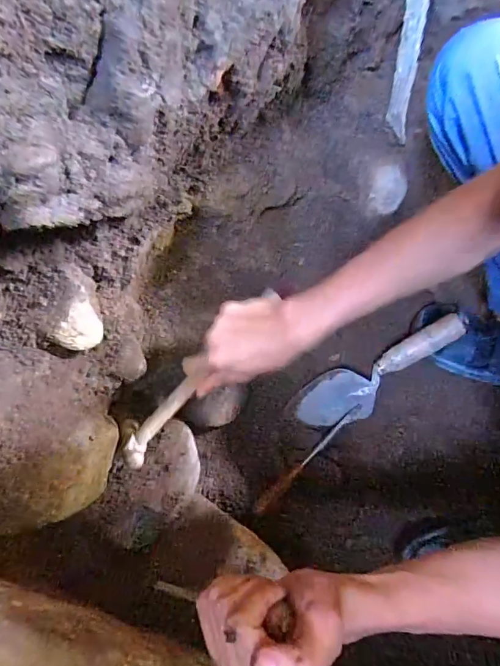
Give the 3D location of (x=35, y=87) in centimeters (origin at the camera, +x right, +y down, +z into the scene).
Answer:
(-14.9, -17.1, 29.2)

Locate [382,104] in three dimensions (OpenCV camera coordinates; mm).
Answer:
(211, -363, 665)

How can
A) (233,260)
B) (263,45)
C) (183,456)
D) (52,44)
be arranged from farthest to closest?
(233,260), (183,456), (263,45), (52,44)

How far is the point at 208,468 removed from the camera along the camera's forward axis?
22.35 inches

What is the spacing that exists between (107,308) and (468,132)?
45.0cm

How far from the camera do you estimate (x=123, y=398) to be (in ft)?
1.694

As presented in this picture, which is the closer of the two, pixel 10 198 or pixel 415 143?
pixel 10 198

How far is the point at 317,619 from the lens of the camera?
24.2 cm

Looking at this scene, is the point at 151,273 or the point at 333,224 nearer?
the point at 151,273

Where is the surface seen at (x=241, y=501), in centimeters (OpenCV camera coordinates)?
(-1.1, 22.7, 56.4)

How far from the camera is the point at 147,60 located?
1.038 ft

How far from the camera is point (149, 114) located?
1.119 ft

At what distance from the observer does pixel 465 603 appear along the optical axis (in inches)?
12.00

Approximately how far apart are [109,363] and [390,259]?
31.6cm

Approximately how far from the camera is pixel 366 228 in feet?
2.085

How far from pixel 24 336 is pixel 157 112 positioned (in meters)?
0.237

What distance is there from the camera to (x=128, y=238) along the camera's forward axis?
47.0cm

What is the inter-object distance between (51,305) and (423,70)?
659mm

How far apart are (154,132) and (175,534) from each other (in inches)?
15.88

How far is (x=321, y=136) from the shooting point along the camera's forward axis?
615mm

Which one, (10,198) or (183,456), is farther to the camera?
(183,456)

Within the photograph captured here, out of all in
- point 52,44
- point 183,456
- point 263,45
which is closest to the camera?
point 52,44

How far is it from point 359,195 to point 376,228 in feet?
0.185
